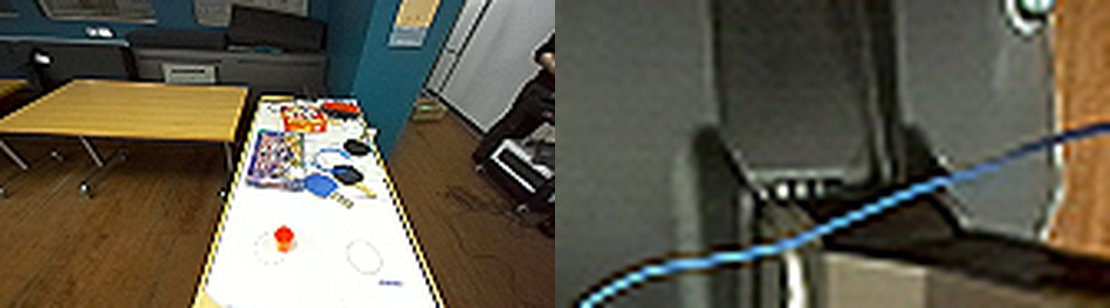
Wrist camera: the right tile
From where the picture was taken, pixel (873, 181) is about 59.8cm away.
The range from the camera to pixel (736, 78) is 52.9cm.
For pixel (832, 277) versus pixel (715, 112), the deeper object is pixel (715, 112).
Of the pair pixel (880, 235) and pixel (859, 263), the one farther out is pixel (880, 235).
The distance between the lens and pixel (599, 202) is 42.0cm.
